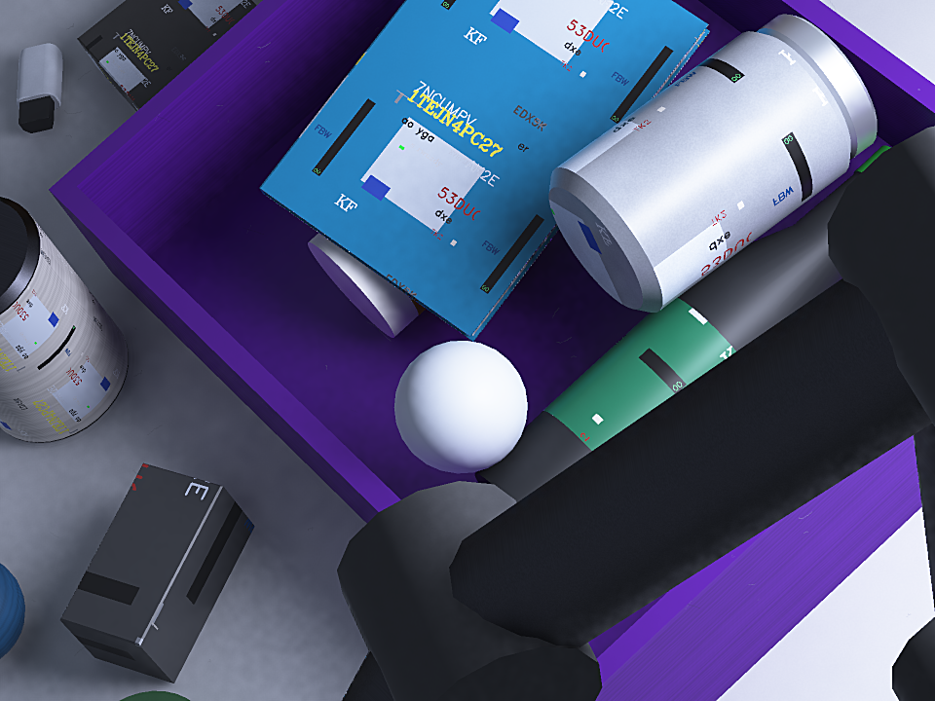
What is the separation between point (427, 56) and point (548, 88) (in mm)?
59

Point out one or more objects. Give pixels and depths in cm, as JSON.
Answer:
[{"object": "ball", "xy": [461, 407], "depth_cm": 141.5}, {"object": "box", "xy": [158, 572], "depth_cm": 149.7}]

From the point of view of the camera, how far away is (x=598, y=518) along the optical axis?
41.51 inches

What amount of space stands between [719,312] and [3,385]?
0.342 m

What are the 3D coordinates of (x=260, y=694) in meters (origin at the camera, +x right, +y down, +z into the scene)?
(-0.092, 0.152, 1.496)

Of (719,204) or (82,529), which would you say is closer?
(719,204)

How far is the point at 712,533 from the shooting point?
104.0 cm

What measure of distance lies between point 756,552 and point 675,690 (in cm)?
7.0

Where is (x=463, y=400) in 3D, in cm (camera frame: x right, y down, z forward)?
(-0.2, 2.1, 141.5)

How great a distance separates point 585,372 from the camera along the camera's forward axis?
4.802 feet

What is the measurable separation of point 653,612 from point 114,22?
495mm

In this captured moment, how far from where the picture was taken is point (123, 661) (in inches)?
59.74

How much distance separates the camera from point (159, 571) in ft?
4.914

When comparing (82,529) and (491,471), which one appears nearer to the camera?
(491,471)

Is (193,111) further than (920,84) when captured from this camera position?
Yes

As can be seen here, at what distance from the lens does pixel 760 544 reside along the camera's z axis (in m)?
1.372

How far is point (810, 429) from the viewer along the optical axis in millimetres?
1002

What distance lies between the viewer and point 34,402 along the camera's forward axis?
1.572m
